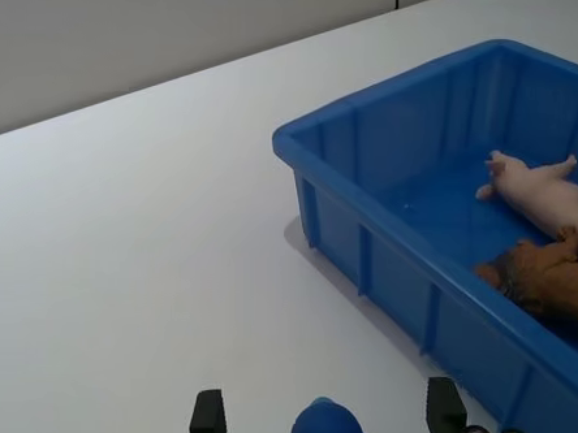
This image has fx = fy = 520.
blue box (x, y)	(426, 302)
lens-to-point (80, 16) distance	42.8 centimetres
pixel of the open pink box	Not in view
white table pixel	(76, 277)
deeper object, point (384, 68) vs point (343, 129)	Point (384, 68)
